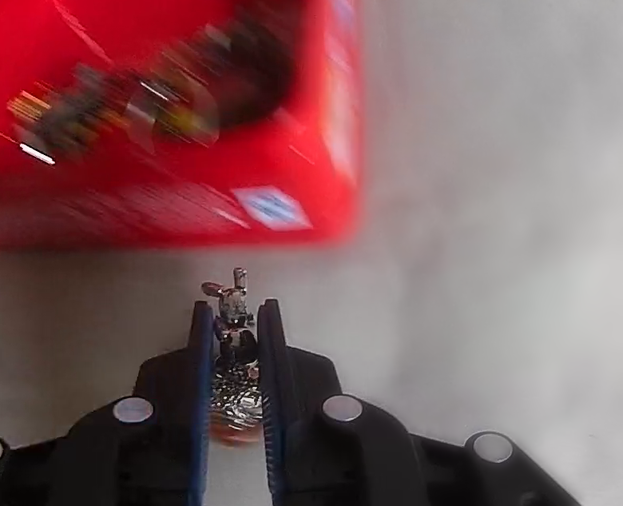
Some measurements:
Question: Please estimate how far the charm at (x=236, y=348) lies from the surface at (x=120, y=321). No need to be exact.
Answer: That's roughly 9 cm.

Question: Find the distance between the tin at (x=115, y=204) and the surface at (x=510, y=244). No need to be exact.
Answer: approx 14 cm

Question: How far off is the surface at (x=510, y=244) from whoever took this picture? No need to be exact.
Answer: It's about 16 cm away.

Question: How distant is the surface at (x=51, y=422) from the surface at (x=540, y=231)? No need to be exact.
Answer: Around 21 cm.

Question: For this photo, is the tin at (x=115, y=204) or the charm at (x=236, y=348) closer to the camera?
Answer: Closer: the charm

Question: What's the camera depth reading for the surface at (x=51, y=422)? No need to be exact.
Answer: Depth: 18 cm.

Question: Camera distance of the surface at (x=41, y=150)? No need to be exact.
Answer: I'd estimate 22 cm.

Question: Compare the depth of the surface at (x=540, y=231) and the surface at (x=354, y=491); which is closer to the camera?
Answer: Going with the surface at (x=354, y=491).

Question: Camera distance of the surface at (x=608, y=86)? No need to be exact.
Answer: About 17 cm.

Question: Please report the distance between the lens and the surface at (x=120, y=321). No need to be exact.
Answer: 19 cm.

